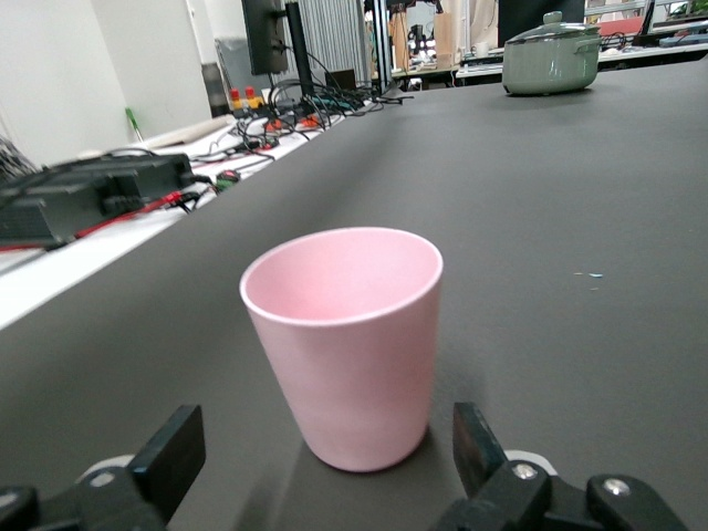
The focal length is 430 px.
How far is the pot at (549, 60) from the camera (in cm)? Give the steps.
Actual span ~ 22.7 cm
Opposite edges: (505, 53), (597, 53)
Span in the image = 597 - 505 = 92 px
Depth = focal length * actual span / span in the image = 430 * 22.7 / 92 = 106.1 cm
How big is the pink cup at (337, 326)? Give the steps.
Actual span ~ 9.9 cm
Opposite edges: (326, 462), (345, 229)
Span in the image = sqrt((345 - 326)**2 + (462 - 229)**2) = 234 px
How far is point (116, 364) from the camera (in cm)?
26.9
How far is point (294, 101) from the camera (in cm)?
133.9
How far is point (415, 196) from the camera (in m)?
0.500
